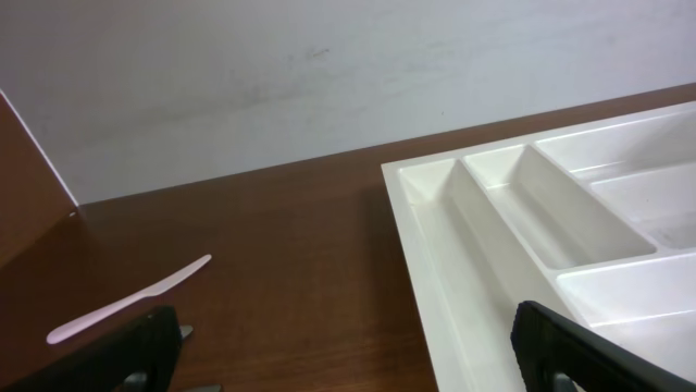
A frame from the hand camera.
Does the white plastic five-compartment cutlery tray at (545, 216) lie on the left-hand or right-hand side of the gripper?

right

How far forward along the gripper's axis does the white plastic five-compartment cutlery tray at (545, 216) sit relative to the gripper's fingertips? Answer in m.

0.249

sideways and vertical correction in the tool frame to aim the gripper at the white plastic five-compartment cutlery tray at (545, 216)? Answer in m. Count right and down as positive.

0.204, 0.107

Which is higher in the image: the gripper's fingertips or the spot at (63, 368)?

the gripper's fingertips

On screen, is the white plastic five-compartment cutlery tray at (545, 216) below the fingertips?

no

